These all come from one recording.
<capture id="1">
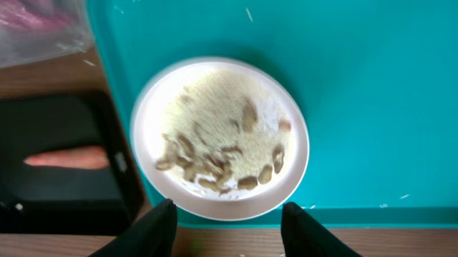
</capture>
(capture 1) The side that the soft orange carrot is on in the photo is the left.
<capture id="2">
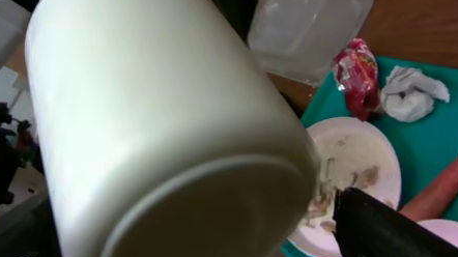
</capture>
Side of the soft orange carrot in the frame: right.
